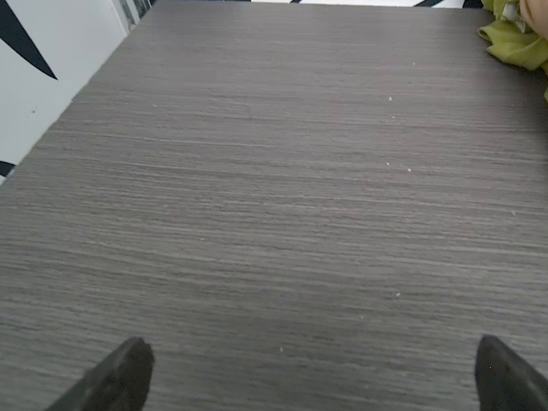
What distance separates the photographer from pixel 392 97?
0.265 metres

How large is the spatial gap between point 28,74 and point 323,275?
34.3 cm

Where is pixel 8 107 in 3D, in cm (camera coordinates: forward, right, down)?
(32.7, -24.2, -8.6)

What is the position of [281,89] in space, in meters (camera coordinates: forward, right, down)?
(0.290, 0.008, -0.097)

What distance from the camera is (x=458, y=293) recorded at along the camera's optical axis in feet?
0.567

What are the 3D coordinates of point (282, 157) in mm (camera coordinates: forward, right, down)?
(242, 7, -34)

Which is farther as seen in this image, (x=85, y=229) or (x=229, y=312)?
(x=85, y=229)

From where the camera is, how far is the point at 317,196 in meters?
0.219

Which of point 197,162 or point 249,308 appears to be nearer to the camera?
point 249,308

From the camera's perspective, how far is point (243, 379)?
0.166 m

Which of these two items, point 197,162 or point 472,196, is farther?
point 197,162

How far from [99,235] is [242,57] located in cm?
20.1

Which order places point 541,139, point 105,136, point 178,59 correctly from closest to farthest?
point 541,139 < point 105,136 < point 178,59

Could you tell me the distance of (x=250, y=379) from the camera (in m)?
0.166

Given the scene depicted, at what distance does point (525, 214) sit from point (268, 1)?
0.383m

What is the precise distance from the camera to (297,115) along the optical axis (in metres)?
0.268

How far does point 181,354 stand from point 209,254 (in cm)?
5.1

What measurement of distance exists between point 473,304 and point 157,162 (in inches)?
8.65

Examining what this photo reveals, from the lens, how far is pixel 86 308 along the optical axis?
7.75 inches

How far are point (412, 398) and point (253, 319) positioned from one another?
3.17 inches

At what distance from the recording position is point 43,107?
0.361 m

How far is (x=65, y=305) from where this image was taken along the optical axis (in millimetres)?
200

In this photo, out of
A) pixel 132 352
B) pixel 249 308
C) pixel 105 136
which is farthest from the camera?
pixel 105 136
